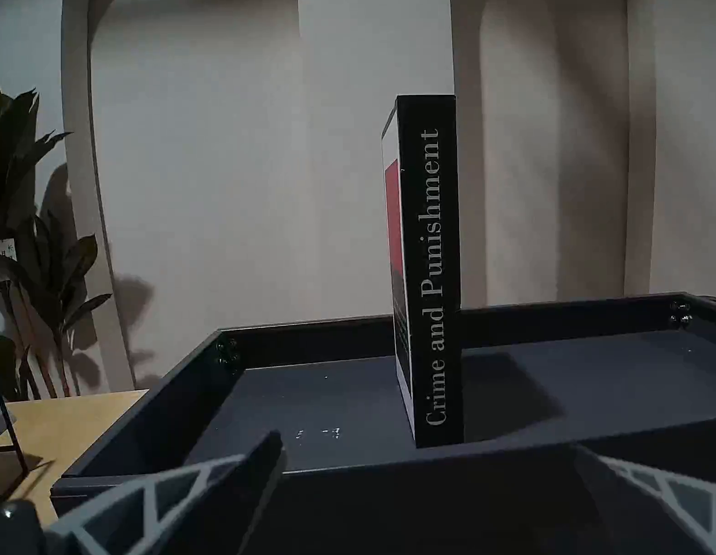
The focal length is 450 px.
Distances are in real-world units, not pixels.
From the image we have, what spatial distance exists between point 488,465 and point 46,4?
1.936 m

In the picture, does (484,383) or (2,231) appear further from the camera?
(2,231)

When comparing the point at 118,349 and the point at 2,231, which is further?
the point at 118,349

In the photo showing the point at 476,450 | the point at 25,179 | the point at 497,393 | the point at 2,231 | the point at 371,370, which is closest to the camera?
the point at 476,450

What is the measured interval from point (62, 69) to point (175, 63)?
0.383m

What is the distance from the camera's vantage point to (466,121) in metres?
1.699

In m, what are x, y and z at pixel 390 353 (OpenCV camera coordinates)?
(0.039, 0.098, 0.580)

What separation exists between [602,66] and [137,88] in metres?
1.773

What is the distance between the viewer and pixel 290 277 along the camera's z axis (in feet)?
5.767

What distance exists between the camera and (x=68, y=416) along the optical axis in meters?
0.665

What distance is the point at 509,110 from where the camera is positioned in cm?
169.5

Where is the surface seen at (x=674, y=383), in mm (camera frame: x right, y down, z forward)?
(336, 108, 411)

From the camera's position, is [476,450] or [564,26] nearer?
[476,450]

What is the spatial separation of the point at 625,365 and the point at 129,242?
1.734 metres

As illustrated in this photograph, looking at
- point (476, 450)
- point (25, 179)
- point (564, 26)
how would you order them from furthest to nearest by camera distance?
1. point (564, 26)
2. point (25, 179)
3. point (476, 450)

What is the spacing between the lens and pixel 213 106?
65.51 inches

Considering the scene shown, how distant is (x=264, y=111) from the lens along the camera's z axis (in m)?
1.668

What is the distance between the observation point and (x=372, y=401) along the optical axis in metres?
0.455

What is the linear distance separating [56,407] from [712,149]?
219.2cm

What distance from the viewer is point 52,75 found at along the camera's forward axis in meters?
1.444

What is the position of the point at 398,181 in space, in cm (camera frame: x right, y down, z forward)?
(2.8, -7.1, 33.0)

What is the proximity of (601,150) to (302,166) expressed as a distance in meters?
1.196

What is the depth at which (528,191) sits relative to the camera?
5.695ft
